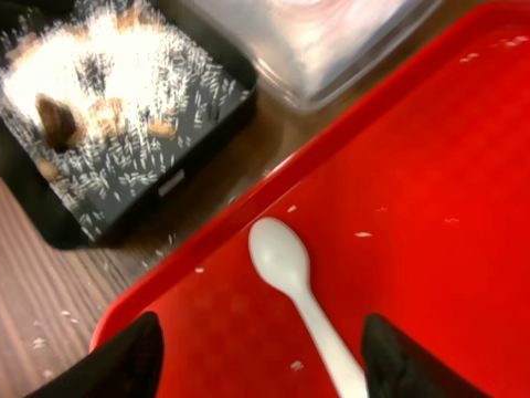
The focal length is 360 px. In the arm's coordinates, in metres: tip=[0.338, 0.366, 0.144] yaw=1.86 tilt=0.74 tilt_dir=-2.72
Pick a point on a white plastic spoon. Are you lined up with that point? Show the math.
White plastic spoon: pixel (278, 252)
Spot straight below the gripper: (288, 319)
Gap right in the image: about -0.005 m
Gap up in the image: about 0.041 m
Image right, in the arm's axes = (cos(yaw), sin(yaw)) = (cos(1.86), sin(1.86)) = (-0.285, 0.958)
Image up, in the arm's axes = (-sin(yaw), cos(yaw)) = (-0.958, -0.285)
Move = gap right * image right + gap up * image up = -0.005 * (-0.285, 0.958) + 0.041 * (-0.958, -0.285) = (-0.038, -0.016) m
New position = tip + move = (0.338, 0.366) + (-0.038, -0.016) = (0.300, 0.350) m
Length of the move = sqrt((-0.038)^2 + (-0.016)^2) = 0.041 m
Lined up (within 0.02 m)? 0.041 >= 0.02, so no
